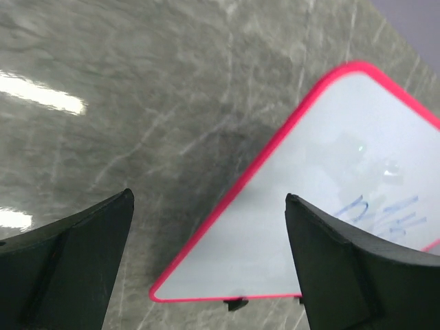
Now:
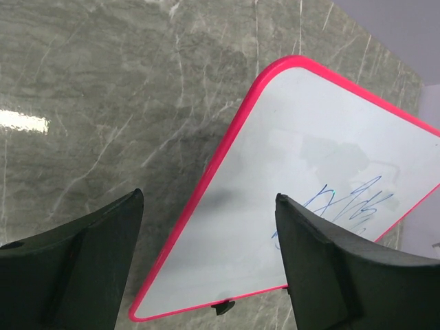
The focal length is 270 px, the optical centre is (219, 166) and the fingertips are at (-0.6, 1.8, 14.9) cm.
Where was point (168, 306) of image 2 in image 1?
[185, 293]
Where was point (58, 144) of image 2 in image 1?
[109, 121]
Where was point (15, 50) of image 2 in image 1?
[86, 29]
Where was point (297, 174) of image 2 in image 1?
[336, 181]
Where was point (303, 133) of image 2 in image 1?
[350, 142]
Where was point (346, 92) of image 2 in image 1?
[402, 106]
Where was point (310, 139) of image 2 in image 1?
[356, 148]
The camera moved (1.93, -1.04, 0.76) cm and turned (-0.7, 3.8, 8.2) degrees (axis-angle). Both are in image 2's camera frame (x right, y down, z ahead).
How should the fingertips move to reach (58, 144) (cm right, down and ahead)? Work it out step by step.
Same point in image 1: (109, 121)
Lens distortion: small
With the camera's turn undone = (109, 121) rotated by (0.7, -3.8, -8.2) degrees = (82, 134)
Shift in x = 82 − 58 = 24 px
Pixels from centre = 82 − 219 = -137 px
Depth = (focal length × move right − pixels from centre × move ahead) / shift = (270 × 1.93 − (-137) × 0.76) / 24 = (521.1 − (-104.12)) / 24 = 625.22 / 24 = 26.1 cm
Right of the camera ≈ -15.8 cm
Down from the camera ≈ -2.1 cm
From the fingertips = (right, down, depth) − fingertips = (-15.8, -2.1, 26.1) − (-0.6, 1.8, 14.9) = (-15.2, -3.9, 11.2) cm
Between the fingers? no
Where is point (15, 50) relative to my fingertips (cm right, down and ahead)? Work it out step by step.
Same point in image 1: (86, 29)
Lens distortion: small
With the camera's turn undone = (86, 29) rotated by (0.7, -3.8, -8.2) degrees = (43, 42)
Shift in x = 43 − 15 = 28 px
Pixels from centre = 43 − 219 = -176 px
Depth = (focal length × move right − pixels from centre × move ahead) / shift = (270 × 1.93 − (-176) × 0.76) / 28 = (521.1 − (-133.76)) / 28 = 654.86 / 28 = 23.4 cm
Right of the camera ≈ -17.9 cm
Down from the camera ≈ -10.2 cm
From the fingertips = (right, down, depth) − fingertips = (-17.9, -10.2, 23.4) − (-0.6, 1.8, 14.9) = (-17.3, -12.0, 8.5) cm
Between the fingers? no
